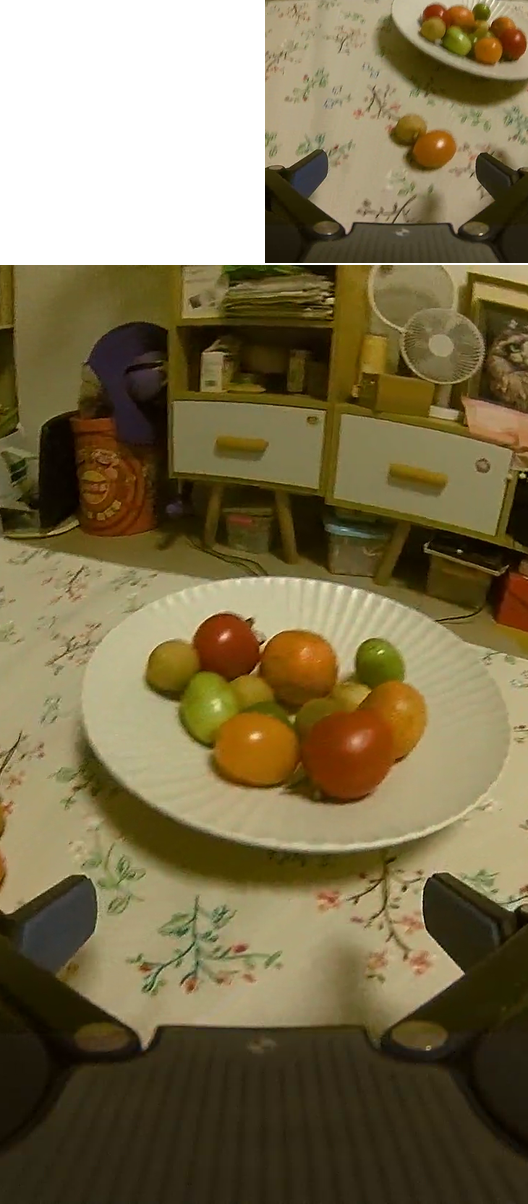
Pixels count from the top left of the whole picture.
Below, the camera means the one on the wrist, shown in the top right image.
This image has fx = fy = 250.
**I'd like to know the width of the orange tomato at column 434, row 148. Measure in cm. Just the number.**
3.6

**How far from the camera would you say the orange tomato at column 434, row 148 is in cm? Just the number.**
19.2

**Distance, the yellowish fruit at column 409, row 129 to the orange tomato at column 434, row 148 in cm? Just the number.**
2.7

